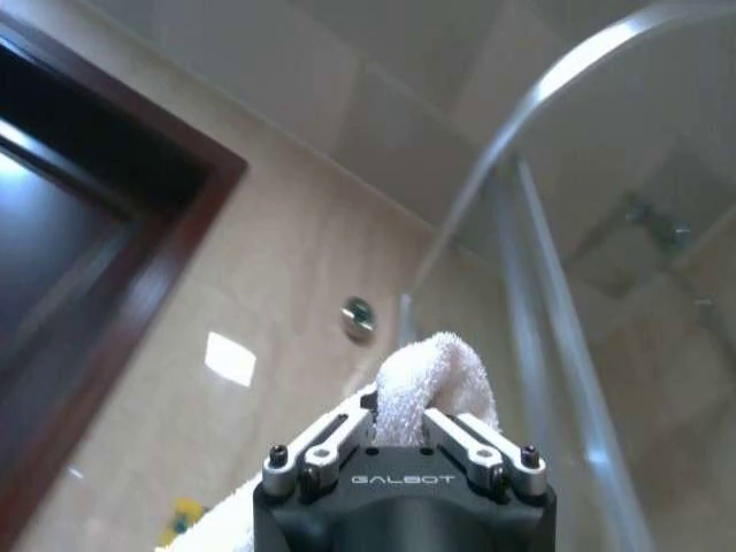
- Would you say the small round chrome wall fitting is wider than 4 inches? (Y/N)
- N
